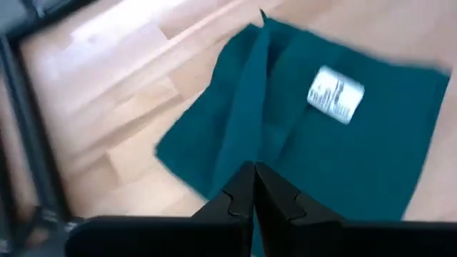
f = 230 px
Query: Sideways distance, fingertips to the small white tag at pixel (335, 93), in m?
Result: right: 0.10m
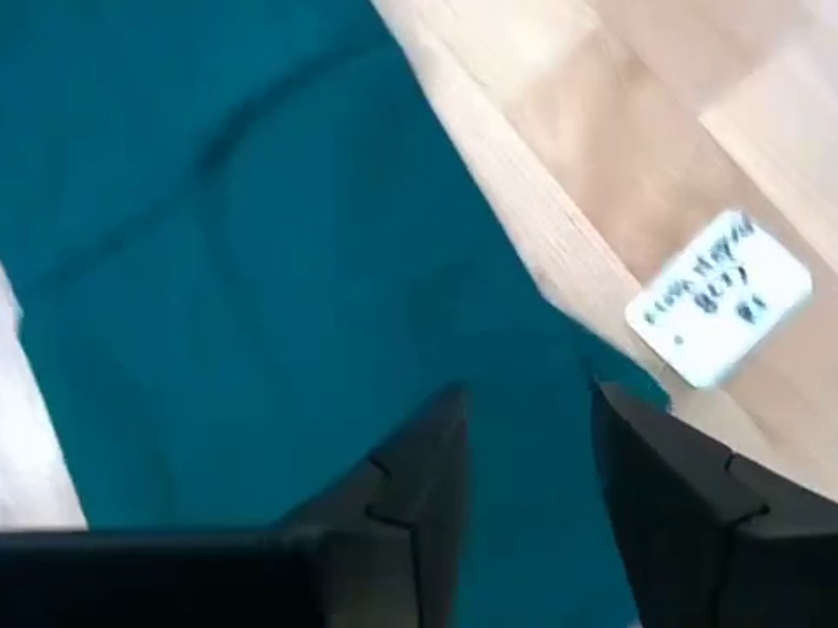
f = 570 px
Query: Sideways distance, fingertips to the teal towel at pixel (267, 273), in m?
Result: left: 0.10m
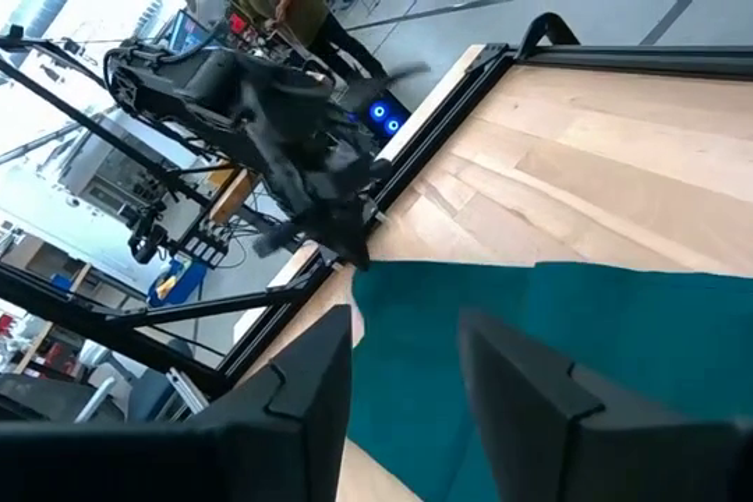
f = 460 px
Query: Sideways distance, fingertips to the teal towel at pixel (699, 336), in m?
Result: right: 0.20m
